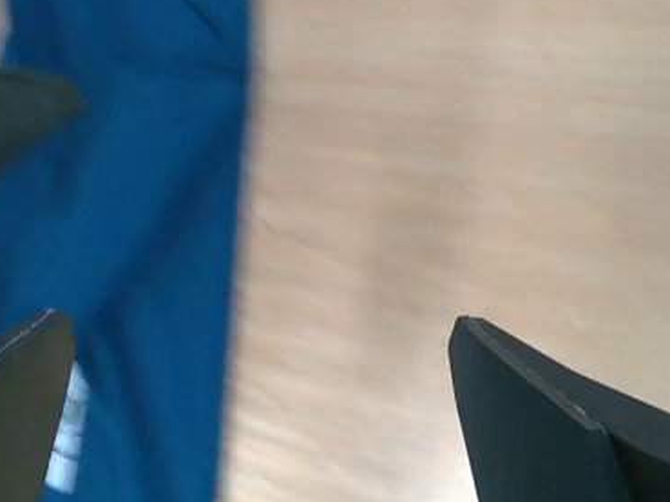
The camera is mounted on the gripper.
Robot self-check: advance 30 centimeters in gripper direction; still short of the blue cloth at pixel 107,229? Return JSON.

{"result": false}

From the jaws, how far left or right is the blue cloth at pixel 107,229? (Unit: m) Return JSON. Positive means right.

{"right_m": -0.088}

